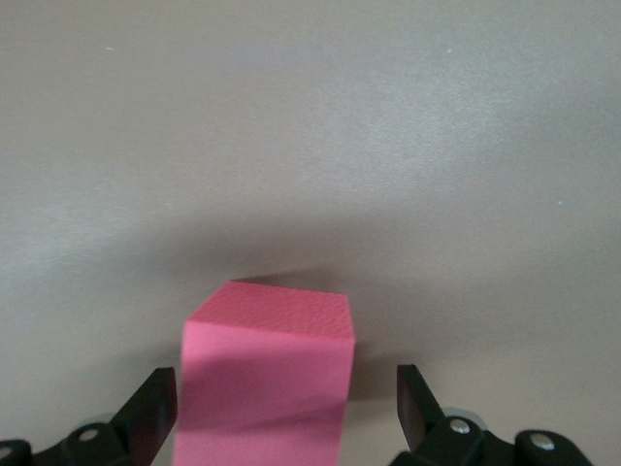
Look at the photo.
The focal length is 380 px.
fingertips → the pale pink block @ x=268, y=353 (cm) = 4
